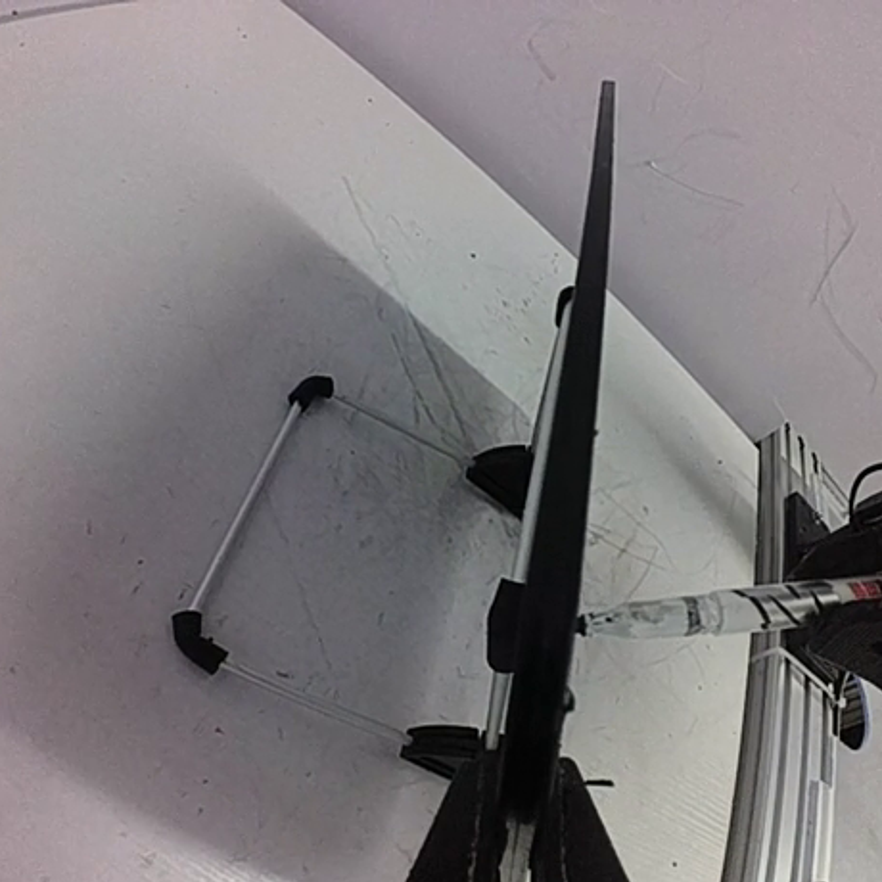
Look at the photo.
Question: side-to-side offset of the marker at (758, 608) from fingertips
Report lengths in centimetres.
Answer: Right 5.1 cm.

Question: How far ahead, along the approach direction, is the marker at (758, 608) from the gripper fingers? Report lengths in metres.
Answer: 0.043 m.

